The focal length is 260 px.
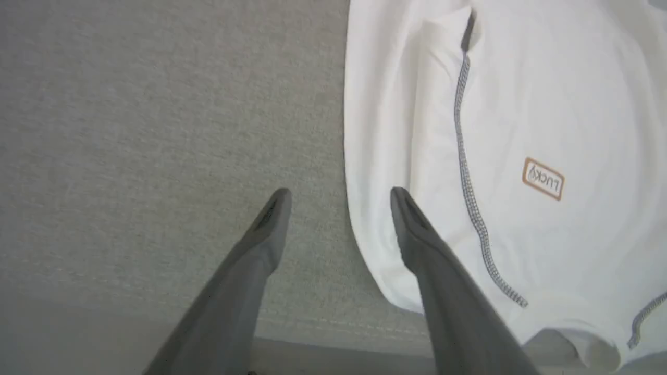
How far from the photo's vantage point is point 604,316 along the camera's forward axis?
19.7 centimetres

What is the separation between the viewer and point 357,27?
7.29 inches

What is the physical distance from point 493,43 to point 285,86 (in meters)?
0.182

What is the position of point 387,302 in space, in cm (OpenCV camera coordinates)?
(3.7, 8.5, 17.0)

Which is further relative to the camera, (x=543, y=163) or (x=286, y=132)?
(x=543, y=163)

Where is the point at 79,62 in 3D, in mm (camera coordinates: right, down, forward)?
(-157, -71, 149)

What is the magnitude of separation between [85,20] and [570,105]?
0.385 m

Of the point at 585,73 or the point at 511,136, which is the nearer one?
the point at 511,136

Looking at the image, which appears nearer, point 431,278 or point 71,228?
point 431,278

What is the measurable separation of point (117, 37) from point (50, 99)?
5.5cm

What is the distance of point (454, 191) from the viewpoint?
0.179 m

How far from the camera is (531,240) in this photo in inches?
7.50

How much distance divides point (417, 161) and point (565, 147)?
0.149 m

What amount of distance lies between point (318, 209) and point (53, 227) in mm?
151

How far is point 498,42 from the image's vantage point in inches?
8.41

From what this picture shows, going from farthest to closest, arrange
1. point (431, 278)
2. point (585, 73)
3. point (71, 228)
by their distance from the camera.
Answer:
point (585, 73) > point (71, 228) > point (431, 278)

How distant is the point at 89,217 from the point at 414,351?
0.221 m

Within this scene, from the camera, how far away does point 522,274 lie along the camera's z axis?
189 mm

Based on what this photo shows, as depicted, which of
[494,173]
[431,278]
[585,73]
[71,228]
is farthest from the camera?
[585,73]

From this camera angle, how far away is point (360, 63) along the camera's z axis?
180mm

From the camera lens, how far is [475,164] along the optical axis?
0.613 ft

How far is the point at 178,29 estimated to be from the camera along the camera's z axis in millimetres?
163

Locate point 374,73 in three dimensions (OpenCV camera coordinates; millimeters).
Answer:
(30, -75, 181)
